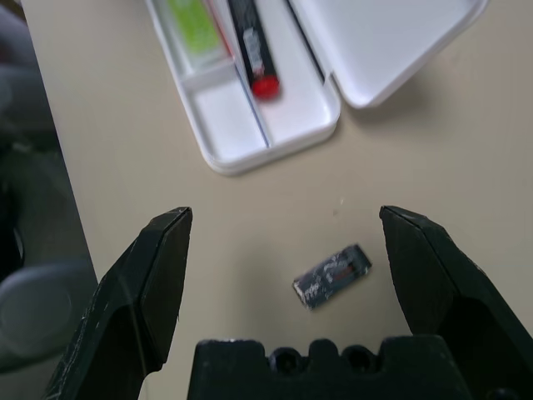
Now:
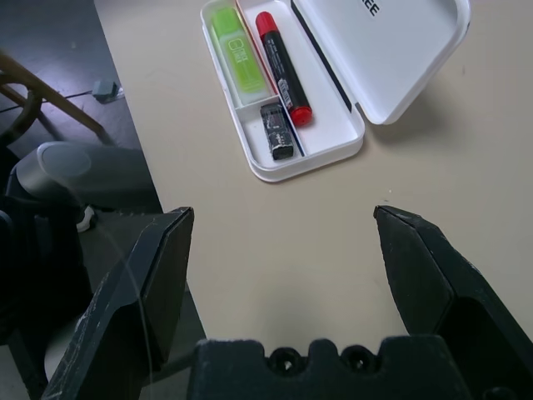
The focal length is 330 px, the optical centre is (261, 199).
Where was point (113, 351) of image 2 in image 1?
on the gripper
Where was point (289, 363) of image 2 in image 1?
on the gripper
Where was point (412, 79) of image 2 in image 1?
[404, 59]
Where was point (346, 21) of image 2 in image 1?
out of view
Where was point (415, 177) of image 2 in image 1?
[392, 174]
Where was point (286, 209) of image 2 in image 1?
[243, 208]
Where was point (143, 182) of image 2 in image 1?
hidden
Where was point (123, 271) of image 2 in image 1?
on the gripper
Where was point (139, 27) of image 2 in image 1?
out of view
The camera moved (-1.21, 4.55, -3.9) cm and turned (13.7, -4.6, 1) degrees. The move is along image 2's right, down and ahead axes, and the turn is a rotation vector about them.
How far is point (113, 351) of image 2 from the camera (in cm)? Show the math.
Same point in image 1: it moves with the camera, so can't triangulate
Estimated depth ~ 7.3 cm
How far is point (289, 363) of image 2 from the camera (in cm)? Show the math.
Same point in image 1: it moves with the camera, so can't triangulate
Estimated depth ~ 6.6 cm
